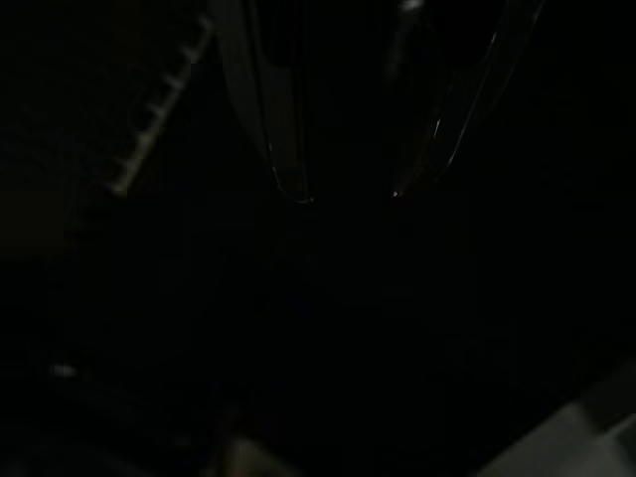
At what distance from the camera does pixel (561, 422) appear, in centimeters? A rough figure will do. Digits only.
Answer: 77
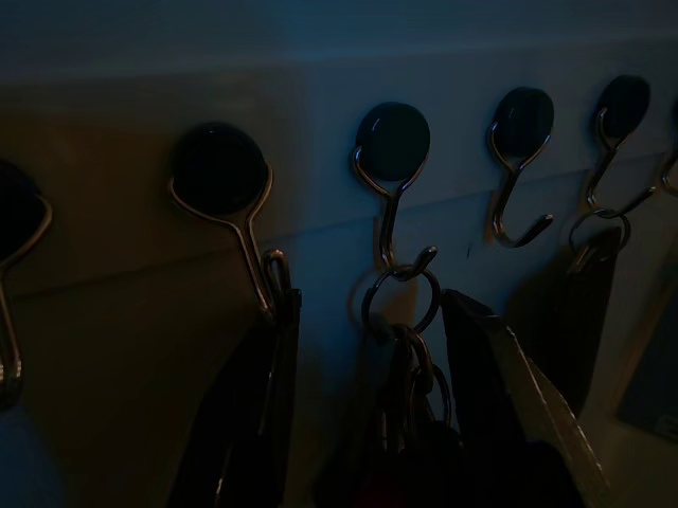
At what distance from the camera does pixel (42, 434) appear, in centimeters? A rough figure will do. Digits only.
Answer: 9
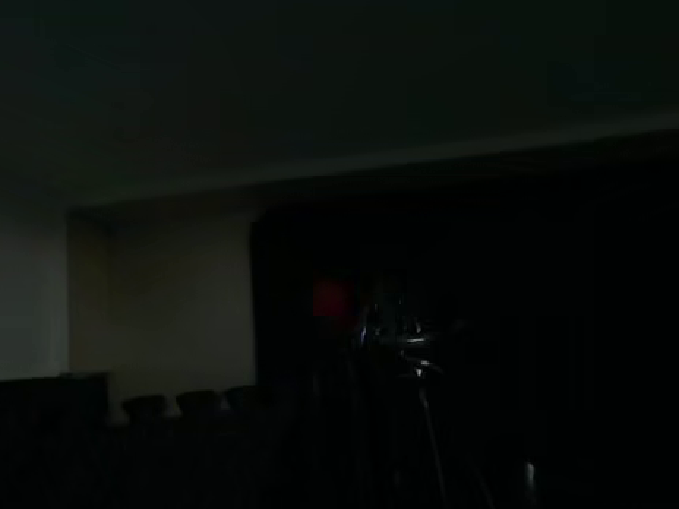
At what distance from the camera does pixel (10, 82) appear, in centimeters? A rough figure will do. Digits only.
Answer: 38
